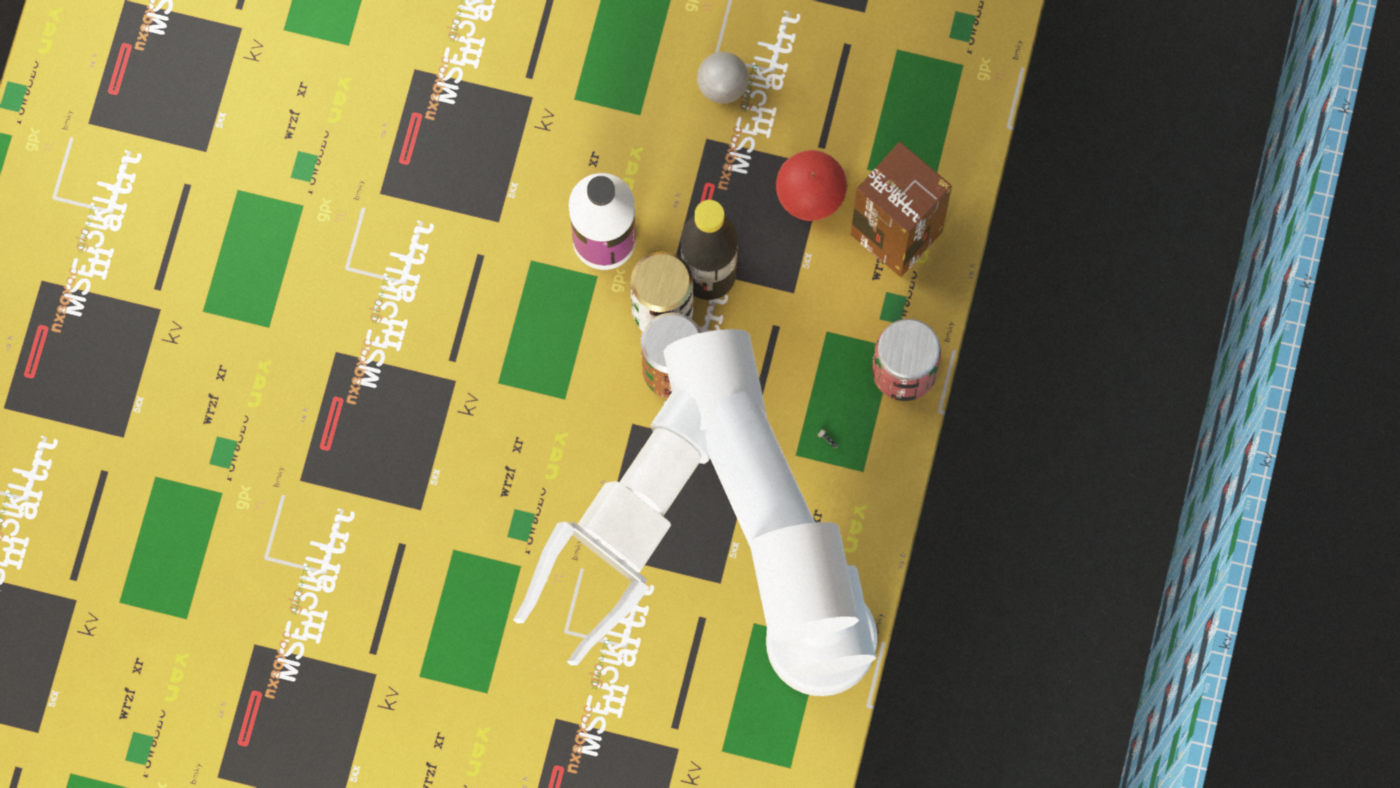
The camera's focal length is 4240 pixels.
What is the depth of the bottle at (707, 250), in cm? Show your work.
Actual size ≈ 5.8 cm
Edges: (681, 250), (736, 250)
Apparent size = 736 − 681 = 55 px
Depth = focal length × actual size ÷ apparent size = 4240 × 5.8 ÷ 55 = 447.1 cm
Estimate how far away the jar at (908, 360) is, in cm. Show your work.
Actual size ≈ 7.0 cm
Edges: (874, 352), (938, 367)
Apparent size = √((938 − 874)² + (367 − 352)²) = 66 px
Depth = focal length × actual size ÷ apparent size = 4240 × 7.0 ÷ 66 = 449.7 cm
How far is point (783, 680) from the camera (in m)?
4.505
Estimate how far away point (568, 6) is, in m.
4.690
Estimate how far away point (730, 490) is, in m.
4.222
